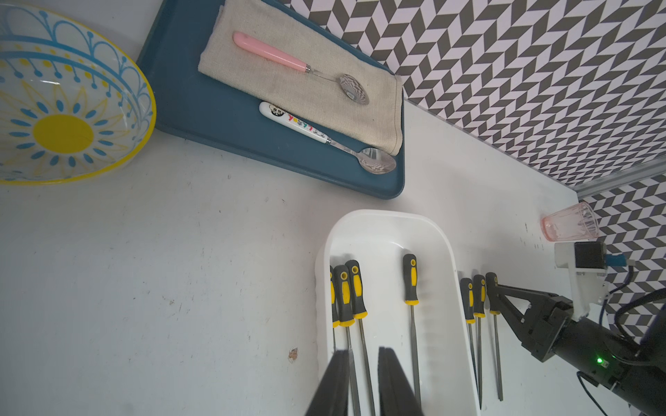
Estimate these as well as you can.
How should I move, left or right, to get my gripper in line with the patterned bowl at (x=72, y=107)?
Answer:
left
Would you need to slide right to line up with the white storage box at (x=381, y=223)?
Answer:
yes
Tell me how much farther the gripper must advance to line up with the white storage box. (Unit: inches)
Answer:
7.8
sideways offset the dark blue tray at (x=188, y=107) vs gripper
(Unit: inches) Use signs: + is right.
Answer:
-6.9
The dark blue tray relative to the end effector axis, up/down, as seen from the wrist camera in inches? Use signs: + is up.
Answer:
3.0
Ignoring left-right and up-down, how far ahead of the fingers along the approach axis is the patterned bowl in inches?
Answer:
6.5
